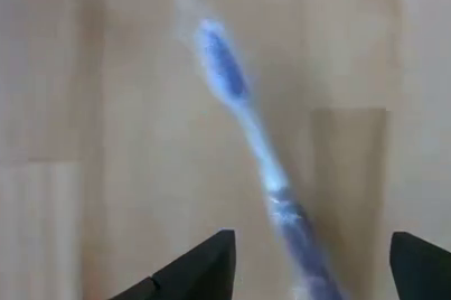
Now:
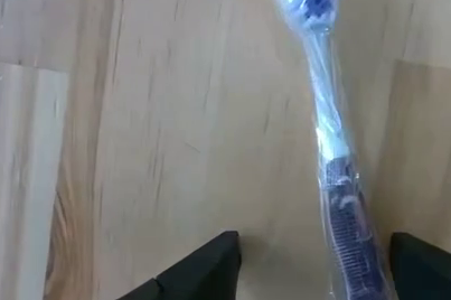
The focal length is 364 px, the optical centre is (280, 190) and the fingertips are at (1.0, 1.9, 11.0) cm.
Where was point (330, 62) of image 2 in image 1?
[259, 126]
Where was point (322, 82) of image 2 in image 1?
[257, 141]
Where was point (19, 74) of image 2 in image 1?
[39, 169]
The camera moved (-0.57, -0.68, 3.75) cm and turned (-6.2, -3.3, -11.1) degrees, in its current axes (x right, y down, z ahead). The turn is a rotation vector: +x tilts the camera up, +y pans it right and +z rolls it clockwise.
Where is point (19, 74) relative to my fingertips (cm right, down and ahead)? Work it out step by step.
Same point in image 1: (39, 169)
Lens distortion: small
Without the rotation = (39, 169) rotated by (6.2, 3.3, 11.1) degrees = (76, 87)
Disparity in x = 76 − 19 = 57 px
Pixels from centre = 76 − 280 = -204 px
Depth = (focal length × move right − pixels from centre × move ahead) / disparity = (364 × (-0.57) − (-204) × 3.75) / 57 = (-207.48 − (-765)) / 57 = 557.52 / 57 = 9.8 cm
Right of the camera = (x − centre x) × depth / focal length = (19 − 280) × 9.8 / 364 = -7.0 cm
Down from the camera = (y − centre y) × depth / focal length = (74 − 190) × 9.8 / 364 = -3.1 cm
From the fingertips = (right, down, depth) − fingertips = (-7.0, -3.1, 9.8) − (1.0, 1.9, 11.0) = (-8.0, -5.0, -1.2) cm
Between the fingers? no
